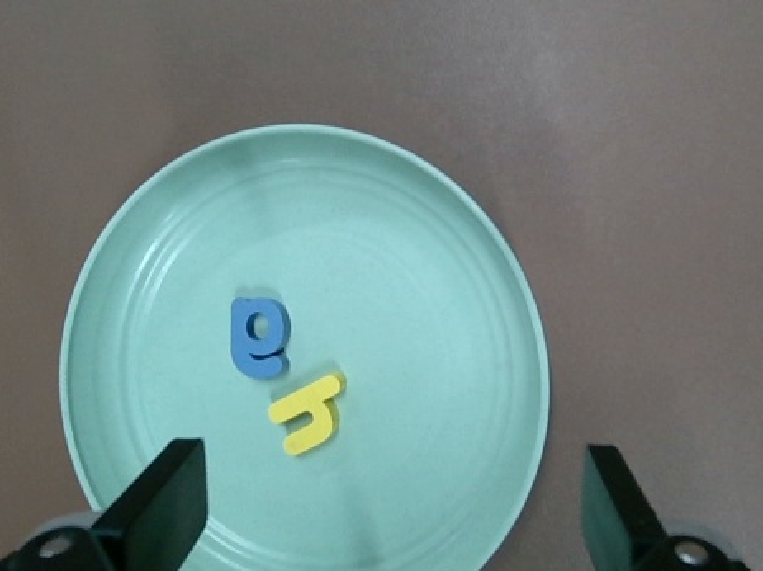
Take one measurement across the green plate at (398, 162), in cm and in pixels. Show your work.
Actual size ≈ 19.9 cm
Opposite edges: (60, 373), (549, 373)
Apparent size = 549 − 60 = 489 px
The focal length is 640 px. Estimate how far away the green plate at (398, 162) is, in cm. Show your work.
Depth = focal length × actual size / apparent size = 640 × 19.9 / 489 = 26.0 cm
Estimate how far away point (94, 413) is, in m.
0.269
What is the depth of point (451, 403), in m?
0.259
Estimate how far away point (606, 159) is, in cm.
25.9
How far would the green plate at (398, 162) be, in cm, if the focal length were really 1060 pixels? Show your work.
Depth = focal length × actual size / apparent size = 1060 × 19.9 / 489 = 43.1 cm
